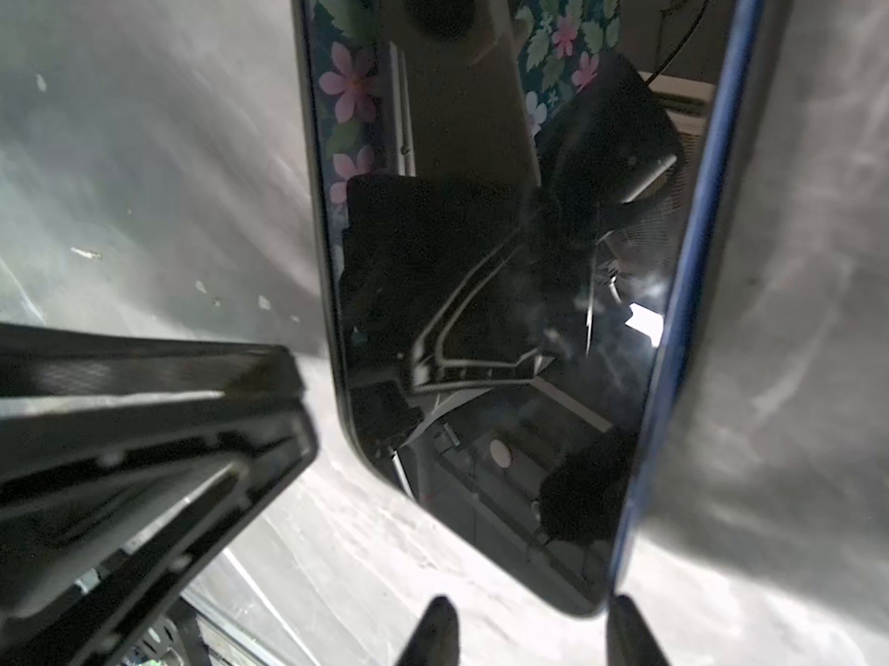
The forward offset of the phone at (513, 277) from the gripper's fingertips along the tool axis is 21 millimetres.
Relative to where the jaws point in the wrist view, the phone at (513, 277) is 55 millimetres up.
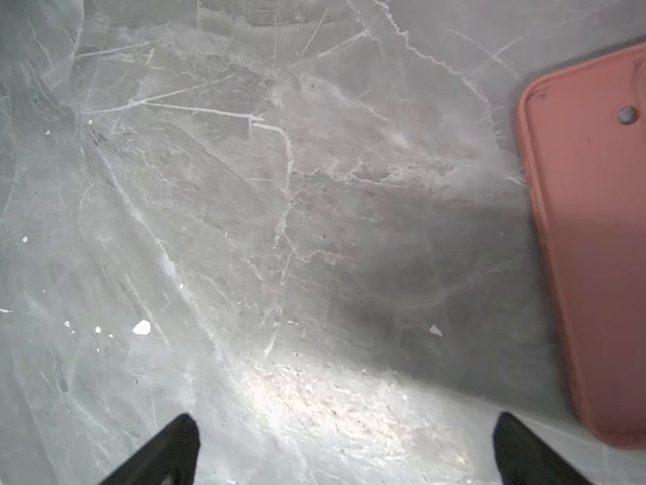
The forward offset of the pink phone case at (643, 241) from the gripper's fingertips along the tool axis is 54 millimetres.
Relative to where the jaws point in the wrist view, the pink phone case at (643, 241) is 36 millimetres up.
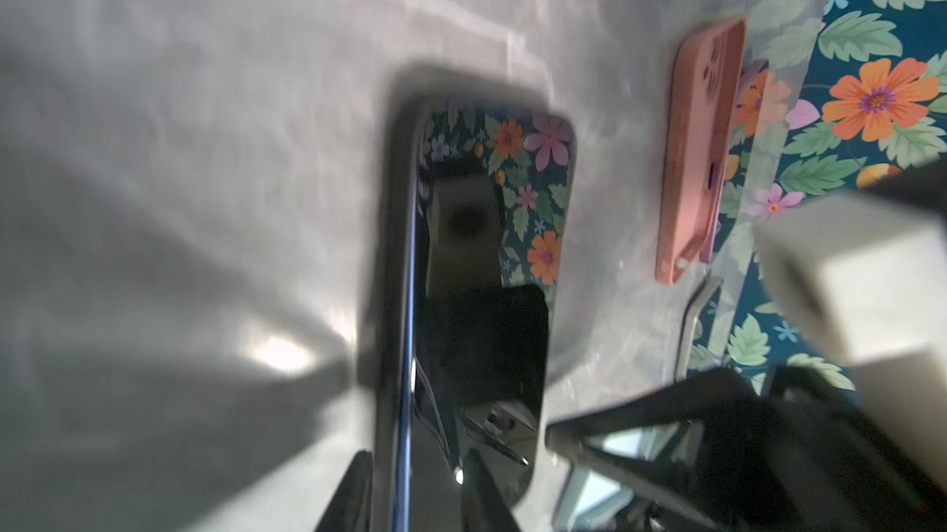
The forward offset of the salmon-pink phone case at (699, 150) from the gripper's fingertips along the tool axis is 193 millimetres.
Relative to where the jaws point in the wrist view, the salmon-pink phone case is 42 millimetres up.
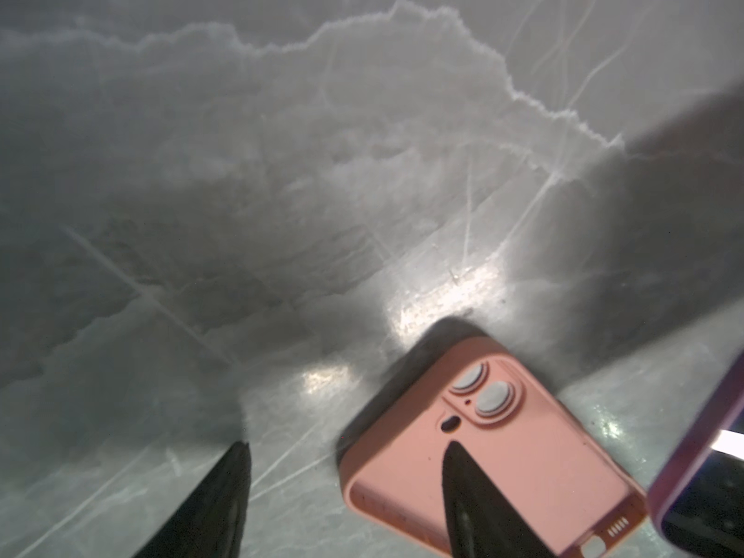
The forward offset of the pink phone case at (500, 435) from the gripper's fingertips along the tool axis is 23 millimetres.
